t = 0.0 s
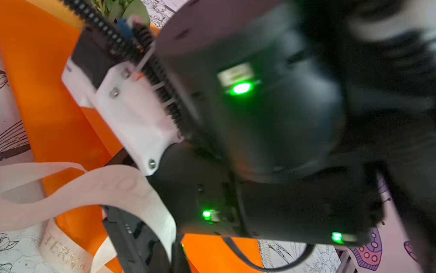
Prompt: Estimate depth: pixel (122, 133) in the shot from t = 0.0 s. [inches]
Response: 4.9 in.

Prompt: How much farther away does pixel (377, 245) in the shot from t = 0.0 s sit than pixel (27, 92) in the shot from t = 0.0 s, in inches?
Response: 19.7 in.

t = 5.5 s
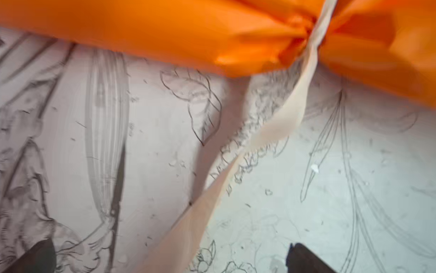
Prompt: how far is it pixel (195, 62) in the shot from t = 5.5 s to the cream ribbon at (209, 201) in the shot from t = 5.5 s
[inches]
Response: 3.6 in.

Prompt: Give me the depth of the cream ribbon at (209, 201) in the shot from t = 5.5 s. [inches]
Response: 6.9 in.

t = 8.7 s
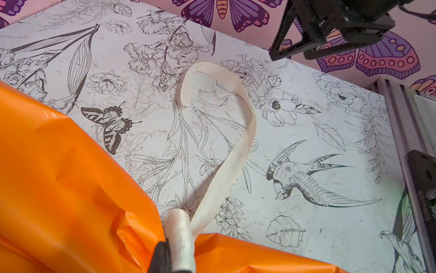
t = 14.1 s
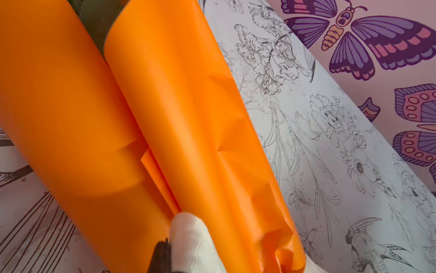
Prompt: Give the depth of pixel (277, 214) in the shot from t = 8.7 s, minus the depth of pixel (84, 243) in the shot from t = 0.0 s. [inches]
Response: 4.1 in.

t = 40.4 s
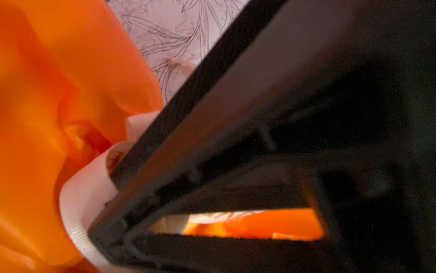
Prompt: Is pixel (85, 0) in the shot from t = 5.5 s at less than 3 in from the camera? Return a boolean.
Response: False

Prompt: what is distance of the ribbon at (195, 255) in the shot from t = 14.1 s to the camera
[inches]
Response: 3.3 in.

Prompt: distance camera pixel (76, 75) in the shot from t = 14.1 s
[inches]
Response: 4.1 in.

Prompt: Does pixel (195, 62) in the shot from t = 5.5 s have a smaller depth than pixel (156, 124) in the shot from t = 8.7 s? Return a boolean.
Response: True

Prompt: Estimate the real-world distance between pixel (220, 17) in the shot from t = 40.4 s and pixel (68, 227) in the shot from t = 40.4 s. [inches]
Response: 9.2 in.

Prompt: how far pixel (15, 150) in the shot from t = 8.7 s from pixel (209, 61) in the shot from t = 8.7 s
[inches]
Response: 15.0 in.

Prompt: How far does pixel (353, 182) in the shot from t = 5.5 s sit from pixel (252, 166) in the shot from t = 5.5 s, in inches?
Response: 2.7 in.

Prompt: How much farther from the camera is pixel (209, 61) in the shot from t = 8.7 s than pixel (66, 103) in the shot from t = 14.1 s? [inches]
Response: 14.7 in.

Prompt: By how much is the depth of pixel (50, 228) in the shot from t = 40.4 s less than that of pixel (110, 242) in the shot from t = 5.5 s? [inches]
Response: 3.7 in.

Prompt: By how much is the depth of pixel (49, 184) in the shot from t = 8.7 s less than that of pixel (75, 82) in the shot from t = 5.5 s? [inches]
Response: 1.0 in.

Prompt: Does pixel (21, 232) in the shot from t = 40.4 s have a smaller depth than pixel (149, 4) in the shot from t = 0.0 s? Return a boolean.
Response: True

